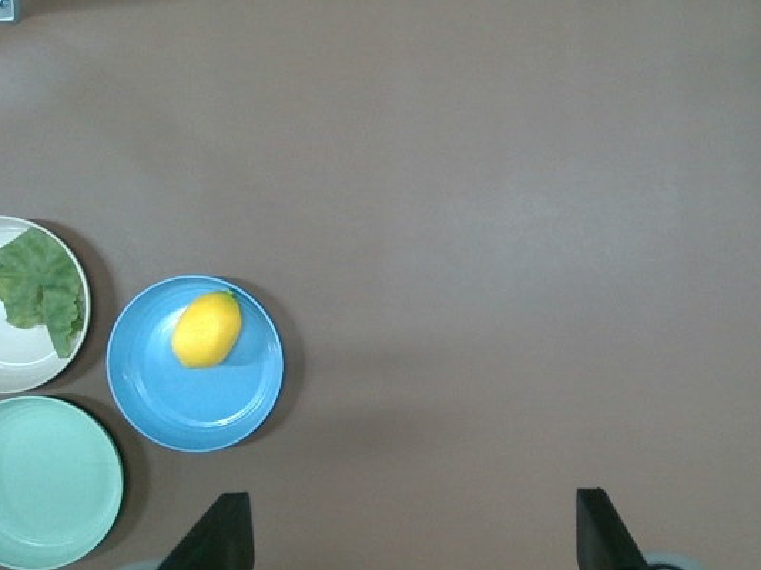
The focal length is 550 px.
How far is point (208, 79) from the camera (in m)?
0.630
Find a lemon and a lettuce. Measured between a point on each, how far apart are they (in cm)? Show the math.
Lemon: pixel (207, 329), depth ≈ 57.3 cm
Lettuce: pixel (37, 288), depth ≈ 62.1 cm
Offset across the image ≈ 22.1 cm
Depth offset = 62.1 - 57.3 = 4.8 cm
Straight-line distance = √(offset across the image² + depth offset²) = √(22.1² + 4.8²) = 22.6 cm
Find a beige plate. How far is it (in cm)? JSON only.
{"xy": [10, 369], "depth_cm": 62.2}
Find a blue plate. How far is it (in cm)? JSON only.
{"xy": [207, 402], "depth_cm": 62.7}
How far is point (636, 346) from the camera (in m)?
0.628
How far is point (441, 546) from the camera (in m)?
0.636
